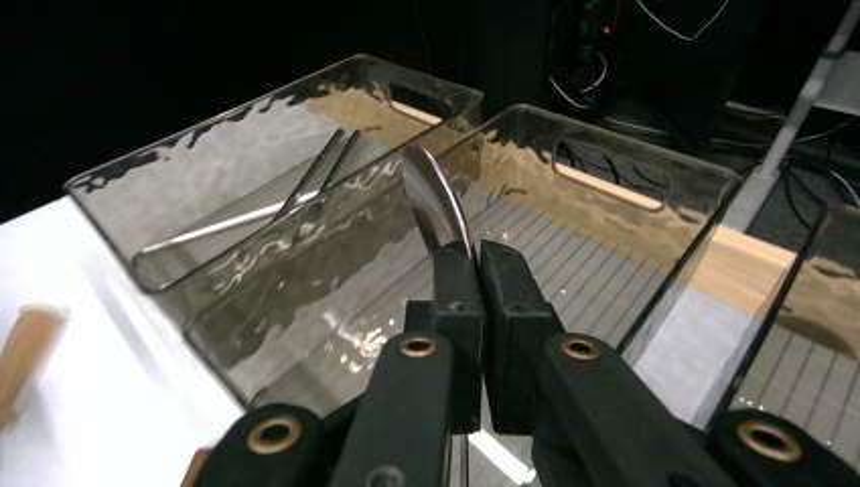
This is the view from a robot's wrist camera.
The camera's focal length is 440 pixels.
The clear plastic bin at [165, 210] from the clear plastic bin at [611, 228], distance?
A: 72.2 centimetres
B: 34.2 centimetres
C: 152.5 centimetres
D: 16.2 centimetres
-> B
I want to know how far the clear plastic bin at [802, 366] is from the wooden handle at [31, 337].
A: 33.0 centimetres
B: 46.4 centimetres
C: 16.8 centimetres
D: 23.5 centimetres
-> B
